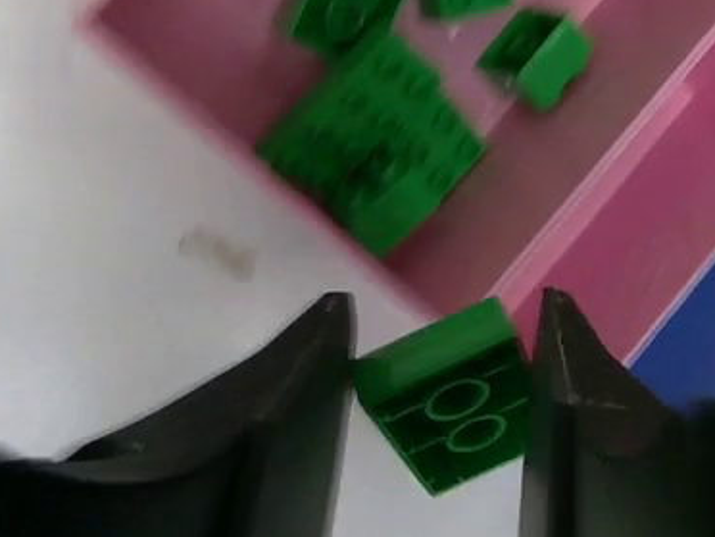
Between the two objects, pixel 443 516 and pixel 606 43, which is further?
pixel 443 516

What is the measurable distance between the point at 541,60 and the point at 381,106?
63mm

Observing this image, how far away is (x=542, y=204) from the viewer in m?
0.26

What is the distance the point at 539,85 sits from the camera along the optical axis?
0.889ft

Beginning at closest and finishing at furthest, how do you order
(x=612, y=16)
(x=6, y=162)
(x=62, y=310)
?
(x=6, y=162) < (x=62, y=310) < (x=612, y=16)

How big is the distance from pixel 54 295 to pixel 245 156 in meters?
0.08

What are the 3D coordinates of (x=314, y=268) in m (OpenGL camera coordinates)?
(-0.016, 0.000, -0.302)

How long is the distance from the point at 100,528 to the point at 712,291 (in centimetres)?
36.8

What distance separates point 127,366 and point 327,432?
190 mm

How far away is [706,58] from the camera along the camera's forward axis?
30.6cm

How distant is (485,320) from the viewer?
12.3cm

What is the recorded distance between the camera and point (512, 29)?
288 mm

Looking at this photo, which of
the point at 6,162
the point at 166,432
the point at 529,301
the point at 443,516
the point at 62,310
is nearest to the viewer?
the point at 166,432

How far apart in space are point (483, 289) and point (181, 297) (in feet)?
0.36

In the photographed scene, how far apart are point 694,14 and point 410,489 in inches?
9.52

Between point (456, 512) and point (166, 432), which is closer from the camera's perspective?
point (166, 432)

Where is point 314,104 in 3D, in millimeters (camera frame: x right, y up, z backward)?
(-14, 54, -249)

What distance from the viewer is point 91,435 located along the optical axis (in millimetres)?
291

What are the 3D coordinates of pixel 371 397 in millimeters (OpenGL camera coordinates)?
(3, -21, -126)

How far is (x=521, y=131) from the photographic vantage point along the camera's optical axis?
0.29m

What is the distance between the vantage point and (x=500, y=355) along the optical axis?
106 mm

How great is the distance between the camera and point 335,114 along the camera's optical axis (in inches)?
9.96

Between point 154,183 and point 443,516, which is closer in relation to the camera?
point 154,183
